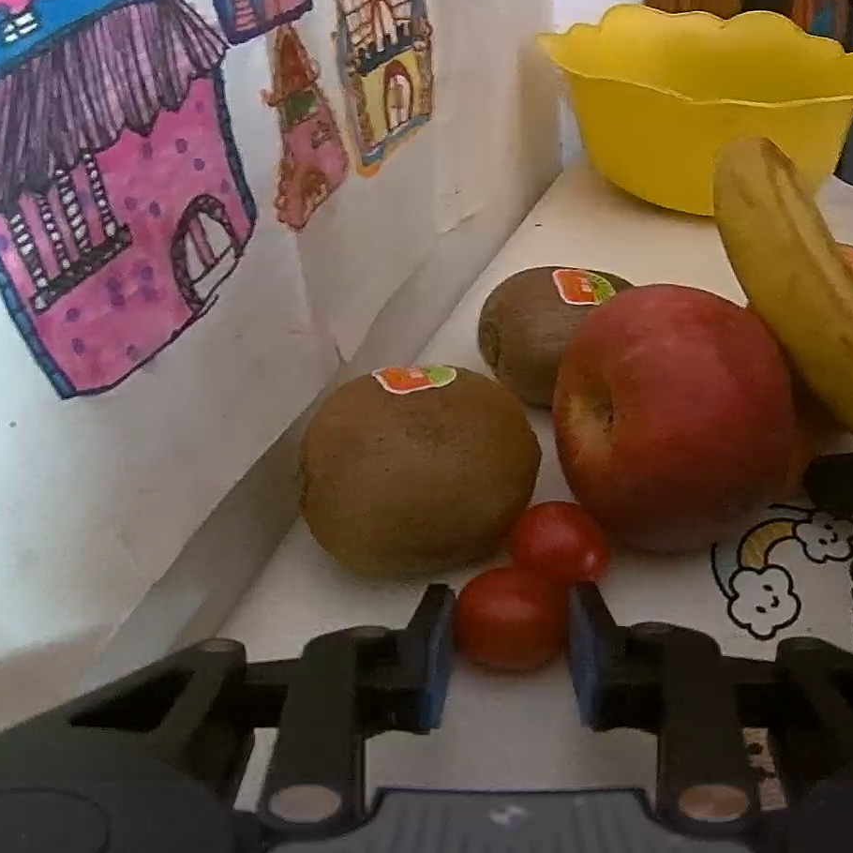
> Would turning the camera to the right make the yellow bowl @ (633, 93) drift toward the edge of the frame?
No.
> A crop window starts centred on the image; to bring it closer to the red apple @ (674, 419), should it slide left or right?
Right.
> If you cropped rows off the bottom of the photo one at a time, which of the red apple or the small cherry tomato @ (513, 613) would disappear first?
The small cherry tomato.
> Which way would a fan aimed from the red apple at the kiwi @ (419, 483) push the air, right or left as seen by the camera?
Left.
